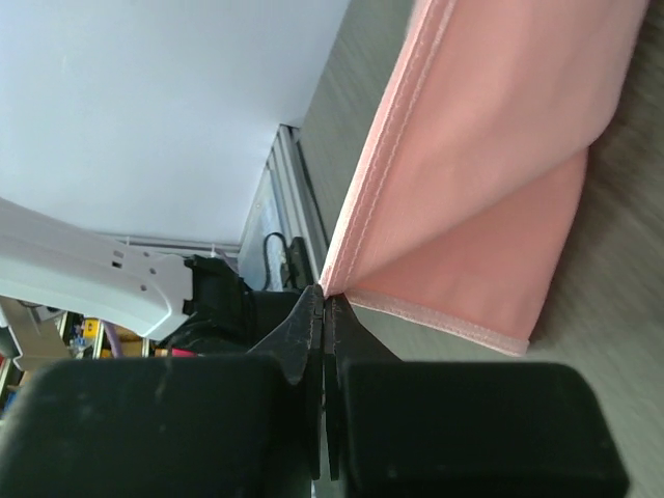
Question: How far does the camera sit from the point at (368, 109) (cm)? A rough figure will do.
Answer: 37

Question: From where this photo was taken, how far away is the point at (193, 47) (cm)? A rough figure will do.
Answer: 50

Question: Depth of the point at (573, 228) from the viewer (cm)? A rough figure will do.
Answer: 18

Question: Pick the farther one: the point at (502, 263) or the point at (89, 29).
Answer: point at (89, 29)

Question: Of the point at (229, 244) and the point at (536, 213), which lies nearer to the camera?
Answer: point at (536, 213)

